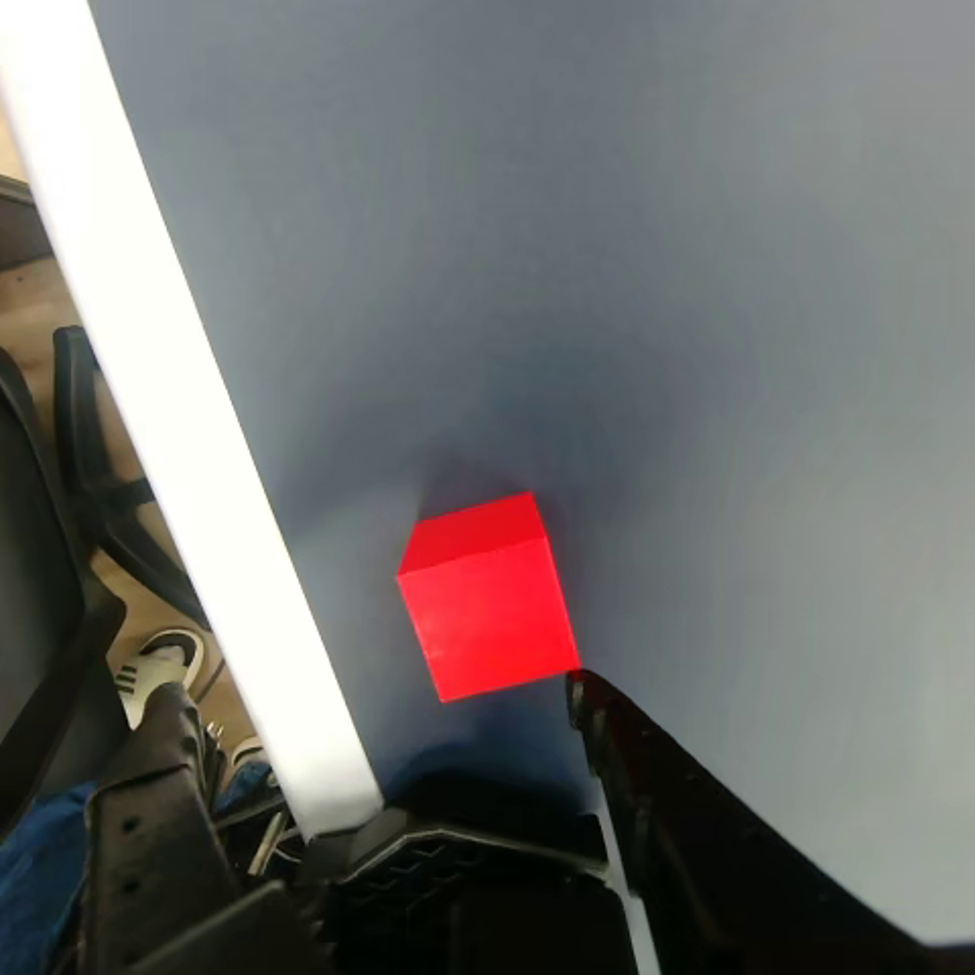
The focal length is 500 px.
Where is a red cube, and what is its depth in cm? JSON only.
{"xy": [488, 594], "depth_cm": 11.4}
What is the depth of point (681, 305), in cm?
13.3
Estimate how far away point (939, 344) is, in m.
0.134
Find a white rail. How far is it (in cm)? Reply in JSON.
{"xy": [185, 407], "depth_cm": 14.3}
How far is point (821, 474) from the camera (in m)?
0.146
